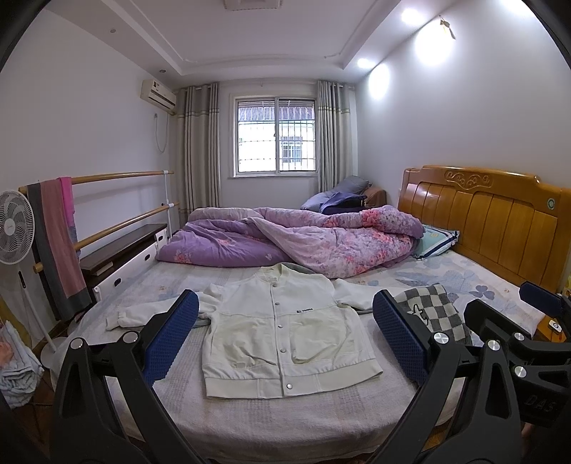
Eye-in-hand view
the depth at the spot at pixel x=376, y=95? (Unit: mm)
Roughly 2550 mm.
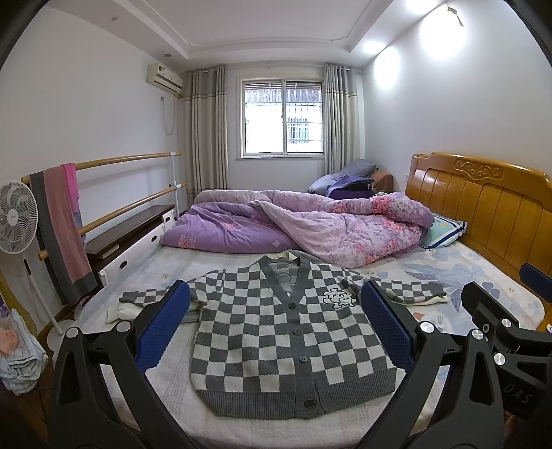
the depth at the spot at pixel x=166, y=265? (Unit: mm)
Roughly 936 mm.
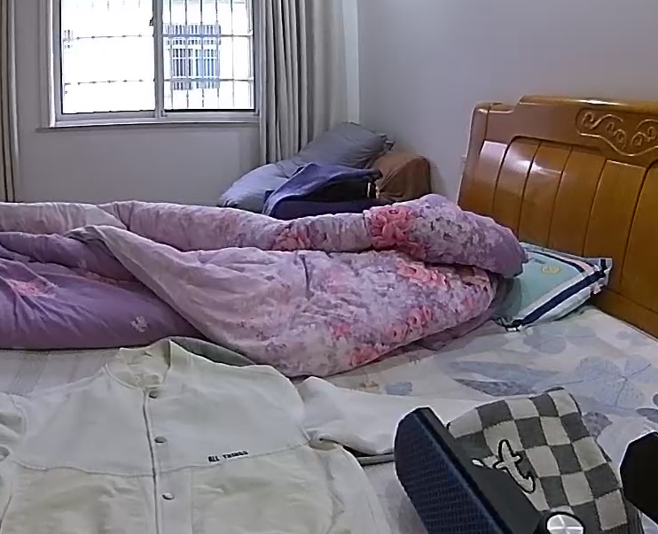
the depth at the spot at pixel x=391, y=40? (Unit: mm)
Roughly 3217 mm.
